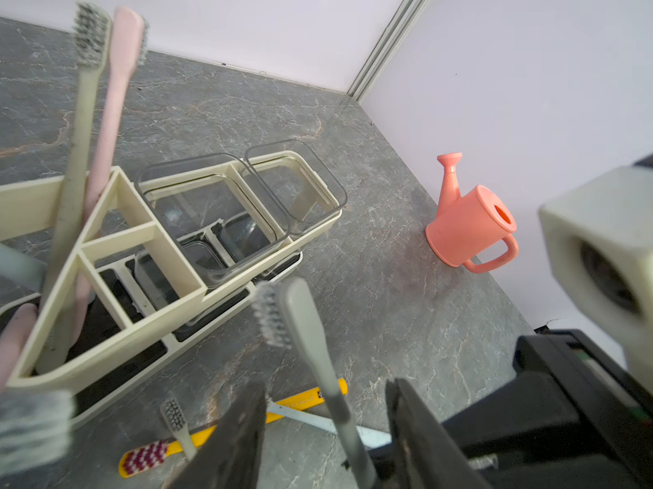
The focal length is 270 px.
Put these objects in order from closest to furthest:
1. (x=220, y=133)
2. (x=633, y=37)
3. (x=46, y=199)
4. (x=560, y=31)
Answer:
(x=46, y=199)
(x=220, y=133)
(x=633, y=37)
(x=560, y=31)

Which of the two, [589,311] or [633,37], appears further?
[633,37]

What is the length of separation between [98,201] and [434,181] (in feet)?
2.277

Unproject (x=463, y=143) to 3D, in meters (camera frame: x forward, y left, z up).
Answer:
(0.643, -0.318, 0.222)

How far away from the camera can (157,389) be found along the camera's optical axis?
0.637ft

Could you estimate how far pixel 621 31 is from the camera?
46.4cm

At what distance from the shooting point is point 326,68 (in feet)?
2.137

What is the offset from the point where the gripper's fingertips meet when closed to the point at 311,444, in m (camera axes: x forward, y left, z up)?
(0.135, 0.011, -0.107)

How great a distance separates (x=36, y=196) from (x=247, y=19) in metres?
0.483

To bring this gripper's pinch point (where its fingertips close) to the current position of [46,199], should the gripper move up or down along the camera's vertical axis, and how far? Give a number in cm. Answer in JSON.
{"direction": "up", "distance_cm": 6.9}

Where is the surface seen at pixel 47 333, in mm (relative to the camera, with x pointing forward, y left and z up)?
(100, 103, -31)

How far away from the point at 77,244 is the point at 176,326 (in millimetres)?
60

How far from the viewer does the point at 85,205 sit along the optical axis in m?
0.132

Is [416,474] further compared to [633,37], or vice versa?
[633,37]

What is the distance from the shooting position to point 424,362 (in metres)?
0.353

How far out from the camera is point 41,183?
119 mm

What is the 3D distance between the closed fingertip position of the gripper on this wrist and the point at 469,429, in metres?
0.047

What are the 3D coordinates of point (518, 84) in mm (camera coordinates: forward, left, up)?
(560, -388, 305)

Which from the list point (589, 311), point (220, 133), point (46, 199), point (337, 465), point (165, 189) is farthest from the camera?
point (220, 133)

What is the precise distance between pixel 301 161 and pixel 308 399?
0.205 meters

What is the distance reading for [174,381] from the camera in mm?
202

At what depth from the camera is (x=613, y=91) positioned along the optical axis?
48.5 cm

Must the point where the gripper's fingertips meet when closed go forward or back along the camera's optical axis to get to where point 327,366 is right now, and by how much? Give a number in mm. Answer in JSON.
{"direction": "back", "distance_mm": 20}

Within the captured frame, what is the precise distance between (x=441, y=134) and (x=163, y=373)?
698 mm

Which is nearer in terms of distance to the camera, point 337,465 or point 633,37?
point 337,465

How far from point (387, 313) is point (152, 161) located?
0.324 m

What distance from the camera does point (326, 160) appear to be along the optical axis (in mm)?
485
